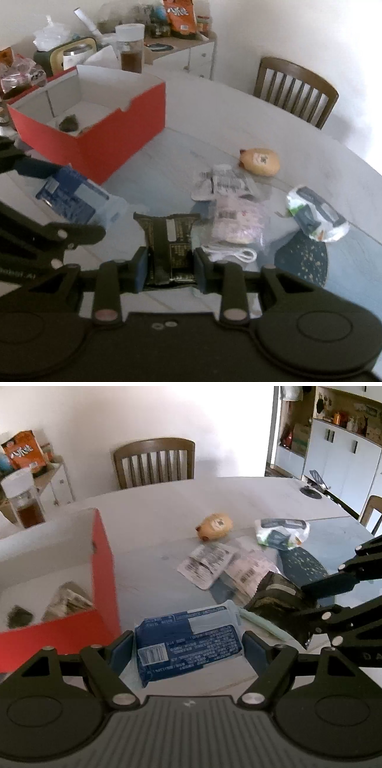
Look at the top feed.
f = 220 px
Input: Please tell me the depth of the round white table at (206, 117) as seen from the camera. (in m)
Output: ~0.489 m
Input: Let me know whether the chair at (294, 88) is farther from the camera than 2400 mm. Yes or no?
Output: no
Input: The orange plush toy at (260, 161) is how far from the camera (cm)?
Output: ~35.5 cm
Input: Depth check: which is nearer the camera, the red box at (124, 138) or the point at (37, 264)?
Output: the point at (37, 264)
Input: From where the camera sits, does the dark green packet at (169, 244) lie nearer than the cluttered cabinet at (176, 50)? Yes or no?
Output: yes
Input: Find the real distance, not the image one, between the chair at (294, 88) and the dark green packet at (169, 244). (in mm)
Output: ~1212 mm
